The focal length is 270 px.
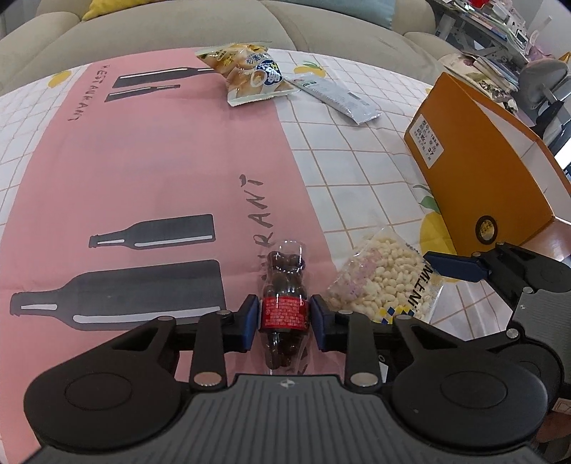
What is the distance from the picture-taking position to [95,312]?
5.51 inches

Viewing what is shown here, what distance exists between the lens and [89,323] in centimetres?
13.5

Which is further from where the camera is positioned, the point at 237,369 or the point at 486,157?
the point at 486,157

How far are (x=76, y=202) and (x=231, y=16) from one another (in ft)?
1.983

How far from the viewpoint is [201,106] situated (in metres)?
0.265

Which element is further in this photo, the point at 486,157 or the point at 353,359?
the point at 486,157

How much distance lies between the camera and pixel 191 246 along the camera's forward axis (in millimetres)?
182

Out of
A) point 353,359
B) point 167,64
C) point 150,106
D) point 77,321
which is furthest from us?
point 167,64

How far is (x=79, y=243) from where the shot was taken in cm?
16.0

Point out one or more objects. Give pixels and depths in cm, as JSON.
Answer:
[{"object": "yellow chips bag", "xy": [249, 71], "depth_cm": 24.5}, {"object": "grey flat packet", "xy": [334, 96], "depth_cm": 31.8}]

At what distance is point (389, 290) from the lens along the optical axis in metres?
0.175

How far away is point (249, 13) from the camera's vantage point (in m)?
0.521

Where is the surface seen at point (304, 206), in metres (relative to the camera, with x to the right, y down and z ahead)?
(0.015, -0.027, 0.223)

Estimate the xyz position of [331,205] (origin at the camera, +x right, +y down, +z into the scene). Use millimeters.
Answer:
(40, -29, 231)

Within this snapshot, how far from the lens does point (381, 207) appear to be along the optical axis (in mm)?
244

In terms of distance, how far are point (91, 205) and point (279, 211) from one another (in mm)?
161

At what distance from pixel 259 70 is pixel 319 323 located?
10.31 inches

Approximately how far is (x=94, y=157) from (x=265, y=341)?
23.1 centimetres
